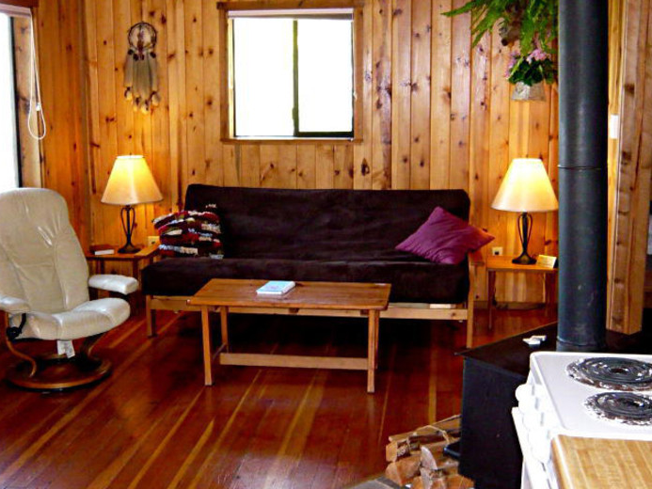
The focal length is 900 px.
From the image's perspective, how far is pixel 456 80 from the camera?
5.84m

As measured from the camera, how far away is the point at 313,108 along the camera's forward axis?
20.6 feet

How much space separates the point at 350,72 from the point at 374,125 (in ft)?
1.63

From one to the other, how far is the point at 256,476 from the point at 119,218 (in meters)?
3.20

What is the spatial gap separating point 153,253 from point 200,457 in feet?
7.29

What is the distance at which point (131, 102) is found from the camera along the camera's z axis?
20.3ft

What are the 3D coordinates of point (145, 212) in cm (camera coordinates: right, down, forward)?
(-127, -22, 628)

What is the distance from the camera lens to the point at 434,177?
597 cm

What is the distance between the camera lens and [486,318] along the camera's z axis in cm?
580

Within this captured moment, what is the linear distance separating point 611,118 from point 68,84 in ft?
11.9

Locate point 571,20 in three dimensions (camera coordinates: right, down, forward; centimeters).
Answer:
(70, -64, 257)

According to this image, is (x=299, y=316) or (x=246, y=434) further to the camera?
(x=299, y=316)

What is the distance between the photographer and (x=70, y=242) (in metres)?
5.05

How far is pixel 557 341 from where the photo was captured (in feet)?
9.14

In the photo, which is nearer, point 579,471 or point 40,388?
point 579,471

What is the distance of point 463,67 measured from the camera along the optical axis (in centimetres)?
581

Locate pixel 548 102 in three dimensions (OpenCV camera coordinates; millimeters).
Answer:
(1422, -909, 5765)

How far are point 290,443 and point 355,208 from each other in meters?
2.27

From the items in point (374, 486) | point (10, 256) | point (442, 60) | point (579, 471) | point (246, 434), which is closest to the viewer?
point (579, 471)

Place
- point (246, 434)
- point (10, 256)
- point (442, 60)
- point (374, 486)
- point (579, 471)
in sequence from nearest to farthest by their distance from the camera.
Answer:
point (579, 471)
point (374, 486)
point (246, 434)
point (10, 256)
point (442, 60)

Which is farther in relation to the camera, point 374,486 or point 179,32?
point 179,32

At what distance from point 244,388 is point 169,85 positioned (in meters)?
2.51

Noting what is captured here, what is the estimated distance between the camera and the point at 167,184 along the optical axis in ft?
20.4
